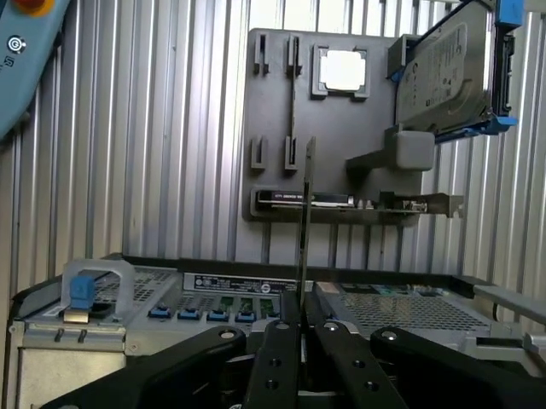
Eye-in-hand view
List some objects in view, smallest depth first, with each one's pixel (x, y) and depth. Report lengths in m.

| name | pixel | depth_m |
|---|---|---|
| metal server chassis | [32, 354] | 0.211 |
| silver CPU chip | [339, 70] | 0.370 |

